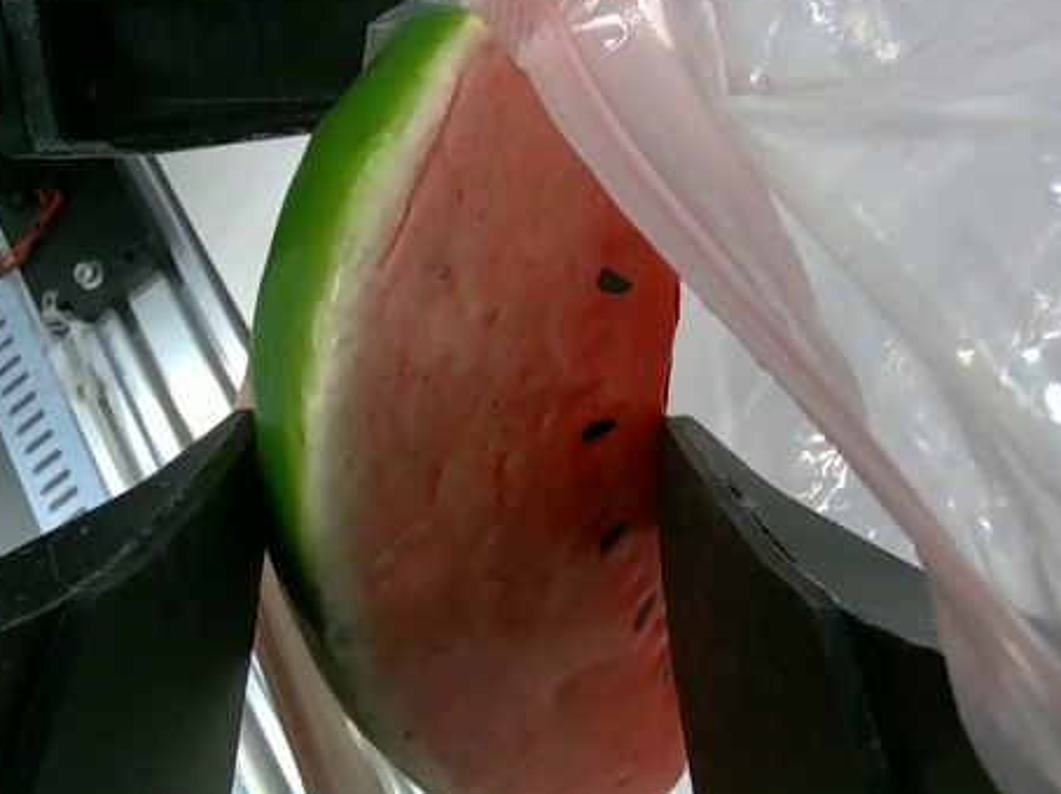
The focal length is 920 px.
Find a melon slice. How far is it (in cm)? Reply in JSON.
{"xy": [466, 314], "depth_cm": 11.2}
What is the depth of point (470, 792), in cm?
13.2
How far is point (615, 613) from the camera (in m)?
0.138
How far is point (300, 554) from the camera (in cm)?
11.3
